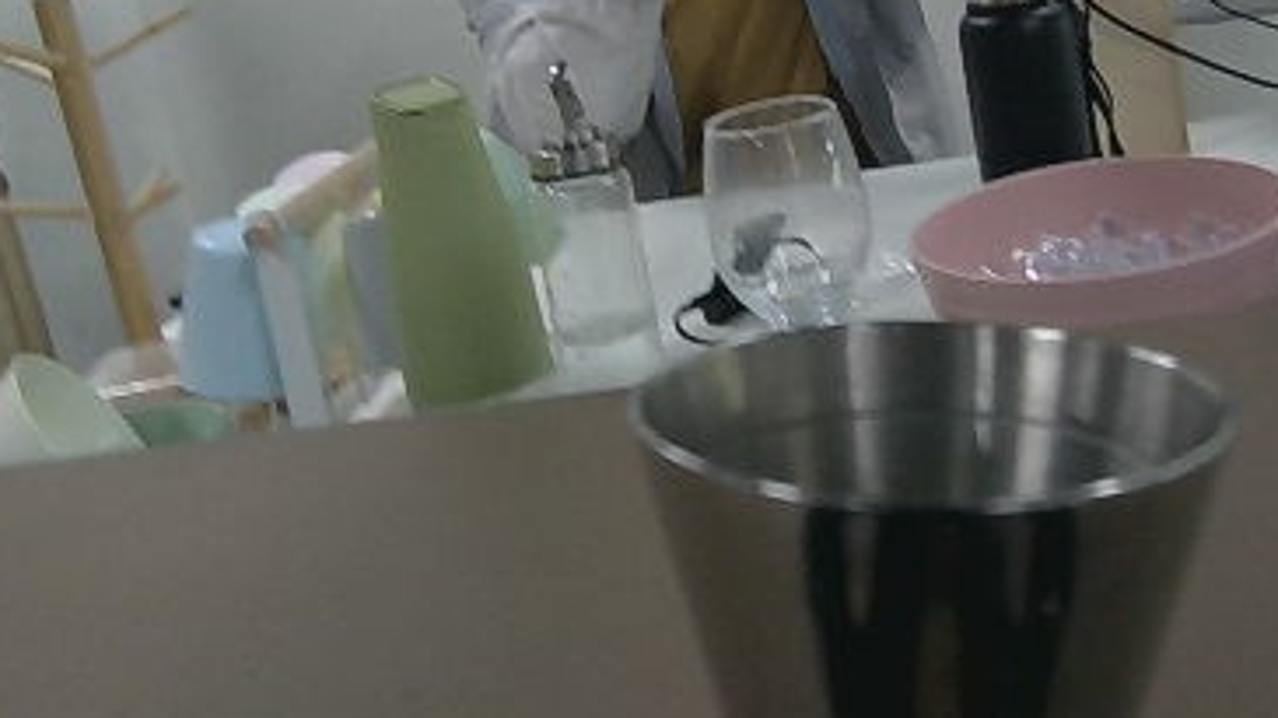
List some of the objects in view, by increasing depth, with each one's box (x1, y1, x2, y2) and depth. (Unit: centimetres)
clear wine glass: [704, 95, 872, 329], 73.8 cm
green cup: [371, 77, 553, 406], 75.8 cm
green cup: [126, 399, 235, 448], 93.1 cm

